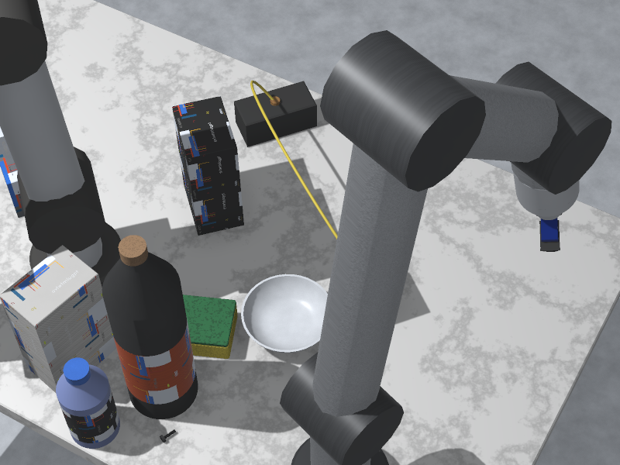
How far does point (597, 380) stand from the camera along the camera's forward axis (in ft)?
8.158

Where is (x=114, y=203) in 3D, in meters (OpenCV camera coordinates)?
(-0.279, -0.041, 1.716)

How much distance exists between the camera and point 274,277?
1.601 metres

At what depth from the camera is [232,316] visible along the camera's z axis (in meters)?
1.558

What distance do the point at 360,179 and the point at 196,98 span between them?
2.860ft

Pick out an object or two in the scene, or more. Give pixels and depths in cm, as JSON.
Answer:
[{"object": "bottle", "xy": [87, 404], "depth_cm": 140.8}]

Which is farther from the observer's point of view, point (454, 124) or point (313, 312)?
point (313, 312)

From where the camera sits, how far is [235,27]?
3110 millimetres

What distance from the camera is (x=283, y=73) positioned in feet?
9.883

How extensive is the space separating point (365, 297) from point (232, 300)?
49.4cm

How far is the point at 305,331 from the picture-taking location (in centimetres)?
158.2

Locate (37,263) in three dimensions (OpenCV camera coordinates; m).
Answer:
(-0.365, 0.041, 1.613)

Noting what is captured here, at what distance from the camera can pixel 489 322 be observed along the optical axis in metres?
1.592

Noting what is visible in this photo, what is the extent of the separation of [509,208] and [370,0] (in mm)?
1575

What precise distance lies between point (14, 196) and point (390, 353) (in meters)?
0.562

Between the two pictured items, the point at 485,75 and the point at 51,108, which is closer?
the point at 51,108

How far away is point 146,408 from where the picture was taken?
4.900 feet
